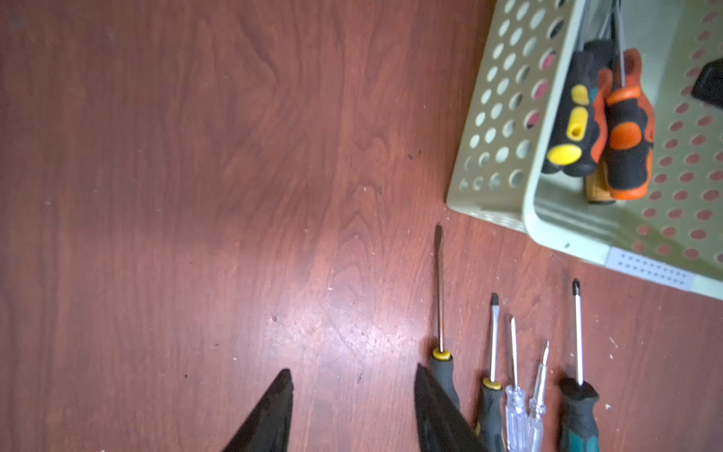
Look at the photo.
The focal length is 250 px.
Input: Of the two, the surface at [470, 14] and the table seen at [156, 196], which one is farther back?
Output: the surface at [470, 14]
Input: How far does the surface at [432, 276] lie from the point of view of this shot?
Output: 8.2 in
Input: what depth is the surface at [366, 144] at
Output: 7.3 in
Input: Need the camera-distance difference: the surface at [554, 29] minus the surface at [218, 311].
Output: -1.5 in
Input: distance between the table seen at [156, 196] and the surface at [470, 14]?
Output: 10.0 in
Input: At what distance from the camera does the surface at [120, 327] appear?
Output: 6.3 in
